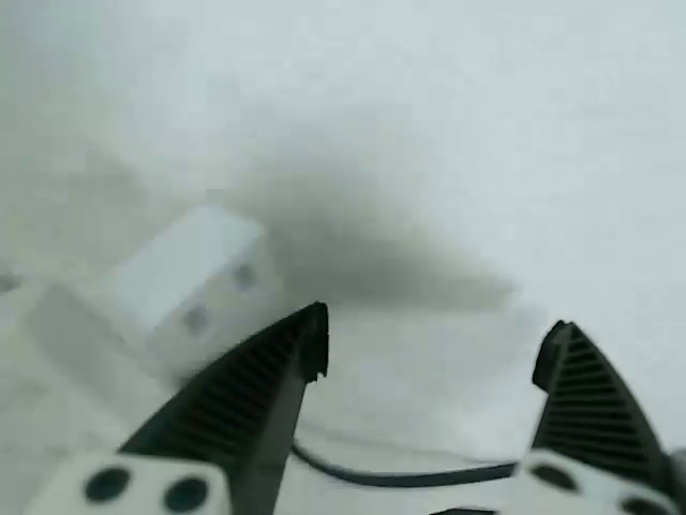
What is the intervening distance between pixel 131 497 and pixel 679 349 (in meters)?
0.158

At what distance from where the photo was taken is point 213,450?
84 millimetres

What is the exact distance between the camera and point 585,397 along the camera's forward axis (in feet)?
0.305

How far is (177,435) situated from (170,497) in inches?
0.62

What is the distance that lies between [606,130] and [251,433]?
0.292 ft

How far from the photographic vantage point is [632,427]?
0.278ft

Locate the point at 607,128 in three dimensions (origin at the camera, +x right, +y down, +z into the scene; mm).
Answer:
(53, -24, 96)

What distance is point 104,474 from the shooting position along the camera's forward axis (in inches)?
2.87

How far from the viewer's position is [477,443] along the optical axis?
20.1 centimetres

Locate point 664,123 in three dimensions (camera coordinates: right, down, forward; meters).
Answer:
(0.064, -0.025, 0.095)

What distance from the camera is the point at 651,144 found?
0.098 m

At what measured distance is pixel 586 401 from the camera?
92mm

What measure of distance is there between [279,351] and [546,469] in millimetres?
59

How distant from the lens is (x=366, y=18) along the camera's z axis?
8.3 centimetres

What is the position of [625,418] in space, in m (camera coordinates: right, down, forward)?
(0.052, 0.030, 0.088)

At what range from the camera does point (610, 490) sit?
7.0 cm
